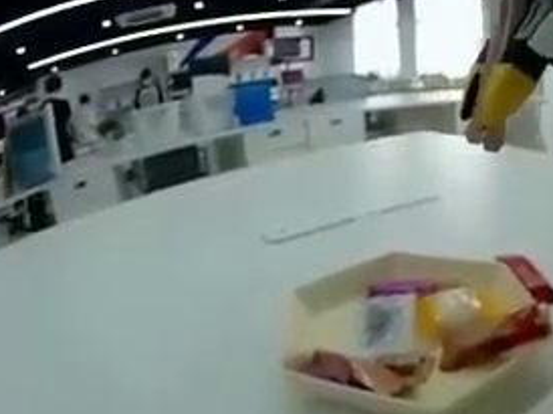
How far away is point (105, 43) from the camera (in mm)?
6211

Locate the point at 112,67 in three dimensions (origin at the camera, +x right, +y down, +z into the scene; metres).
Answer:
(-2.805, -2.238, 6.328)

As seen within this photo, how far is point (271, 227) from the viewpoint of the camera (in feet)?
2.200

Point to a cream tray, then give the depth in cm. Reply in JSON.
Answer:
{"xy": [305, 318], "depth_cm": 36.9}

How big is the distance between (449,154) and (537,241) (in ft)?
1.862

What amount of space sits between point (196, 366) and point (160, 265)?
0.912 ft

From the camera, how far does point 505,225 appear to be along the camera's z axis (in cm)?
51.6

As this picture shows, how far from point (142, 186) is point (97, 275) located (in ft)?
8.360

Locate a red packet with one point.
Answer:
[527,279]

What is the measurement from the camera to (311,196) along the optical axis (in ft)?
2.615

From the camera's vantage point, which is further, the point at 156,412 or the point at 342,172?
the point at 342,172

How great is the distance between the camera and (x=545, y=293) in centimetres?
33.0

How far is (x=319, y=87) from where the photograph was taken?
13.050 feet

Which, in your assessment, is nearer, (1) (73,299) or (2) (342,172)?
(1) (73,299)

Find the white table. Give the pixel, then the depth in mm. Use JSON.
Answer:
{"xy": [168, 366], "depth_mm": 363}

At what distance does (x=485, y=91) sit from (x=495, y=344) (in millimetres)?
183

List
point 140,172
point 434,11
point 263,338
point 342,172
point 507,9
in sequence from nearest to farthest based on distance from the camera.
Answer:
point 507,9 < point 263,338 < point 342,172 < point 140,172 < point 434,11

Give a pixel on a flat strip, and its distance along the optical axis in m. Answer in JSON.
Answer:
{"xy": [348, 217], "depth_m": 0.652}

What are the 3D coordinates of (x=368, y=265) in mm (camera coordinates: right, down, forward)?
(89, 57, 405)

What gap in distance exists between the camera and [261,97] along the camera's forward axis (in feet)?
8.581

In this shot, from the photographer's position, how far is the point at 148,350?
397mm
